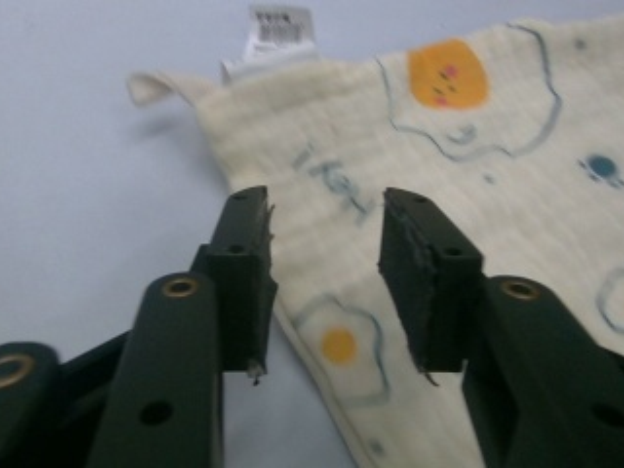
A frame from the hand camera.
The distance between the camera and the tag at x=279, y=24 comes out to one hundred ninety-two millimetres.
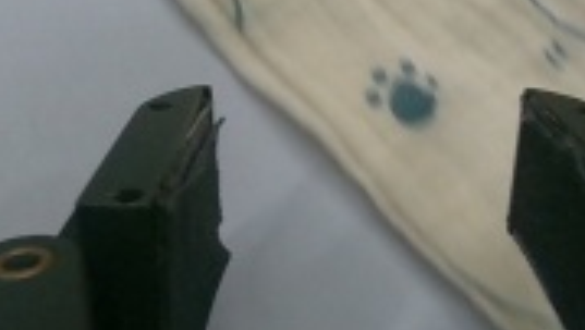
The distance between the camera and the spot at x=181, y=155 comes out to eighty-eight millimetres.
